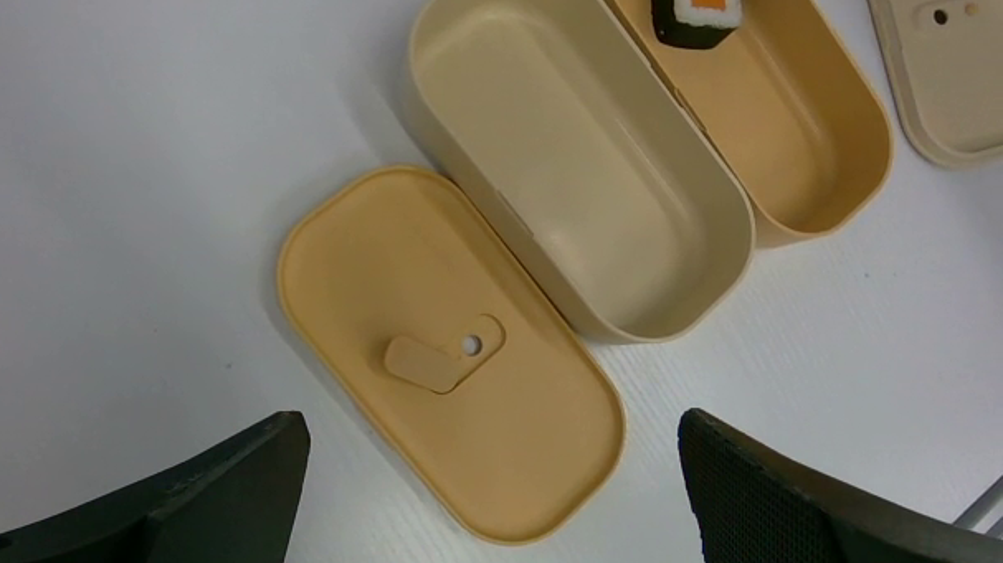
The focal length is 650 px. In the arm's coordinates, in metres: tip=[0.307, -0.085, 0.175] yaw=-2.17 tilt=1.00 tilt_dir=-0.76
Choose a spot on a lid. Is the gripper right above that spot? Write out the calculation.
Lid: pixel (402, 286)
Where the gripper would land: (408, 422)
Offset right in the picture ≈ -0.003 m
Offset up in the picture ≈ 0.063 m
Picture right, in the arm's axes = (cos(yaw), sin(yaw)) = (cos(-2.17), sin(-2.17)) = (-0.564, -0.826)
Picture up, in the arm's axes = (-sin(yaw), cos(yaw)) = (0.826, -0.564)
Move = offset right · picture right + offset up · picture up = -0.003 · (-0.564, -0.826) + 0.063 · (0.826, -0.564) = (0.054, -0.033) m
New position = tip + move = (0.307, -0.085) + (0.054, -0.033) = (0.361, -0.118) m
Distance to move = √(0.054² + (-0.033)²) = 0.063 m
Lined up (within 0.02 m)? 0.063 ≥ 0.02, so no
